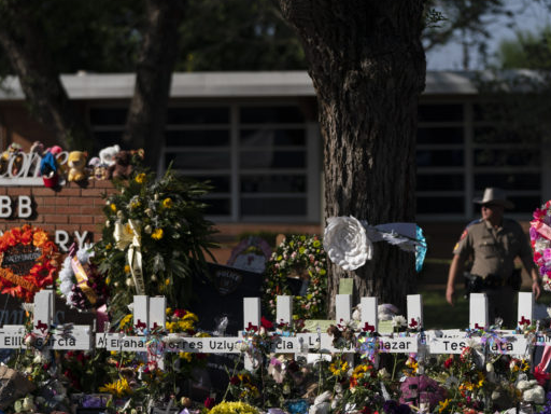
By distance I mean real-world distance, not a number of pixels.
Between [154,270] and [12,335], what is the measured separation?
1220 mm

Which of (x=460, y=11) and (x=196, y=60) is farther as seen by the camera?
(x=196, y=60)

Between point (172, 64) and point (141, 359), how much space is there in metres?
17.5

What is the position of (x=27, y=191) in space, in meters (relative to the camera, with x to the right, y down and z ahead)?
(-2.13, -0.13, 18.00)

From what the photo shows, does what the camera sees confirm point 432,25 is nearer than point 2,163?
Yes

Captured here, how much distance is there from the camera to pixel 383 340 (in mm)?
11938

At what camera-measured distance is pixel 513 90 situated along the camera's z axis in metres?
34.8

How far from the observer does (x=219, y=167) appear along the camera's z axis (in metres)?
39.2

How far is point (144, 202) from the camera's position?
539 inches

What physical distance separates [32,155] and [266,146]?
69.4 ft

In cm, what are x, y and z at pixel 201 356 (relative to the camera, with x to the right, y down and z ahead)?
(-44, 89, 1243)

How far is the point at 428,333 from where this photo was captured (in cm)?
1193

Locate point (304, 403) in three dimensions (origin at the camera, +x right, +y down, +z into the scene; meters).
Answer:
(0.16, 1.11, 11.80)

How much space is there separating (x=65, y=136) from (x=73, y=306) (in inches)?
545

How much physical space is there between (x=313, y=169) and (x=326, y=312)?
929 inches

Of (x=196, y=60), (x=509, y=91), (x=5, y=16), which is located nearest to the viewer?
(x=5, y=16)

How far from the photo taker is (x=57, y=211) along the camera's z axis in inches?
696

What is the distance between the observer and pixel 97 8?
108ft

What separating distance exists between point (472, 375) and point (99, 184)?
6.33 m

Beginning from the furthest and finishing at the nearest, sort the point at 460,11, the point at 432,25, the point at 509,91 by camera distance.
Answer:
the point at 460,11 > the point at 509,91 > the point at 432,25

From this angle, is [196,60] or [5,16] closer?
[5,16]

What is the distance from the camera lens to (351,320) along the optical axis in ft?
39.8

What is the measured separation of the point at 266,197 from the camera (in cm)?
3913
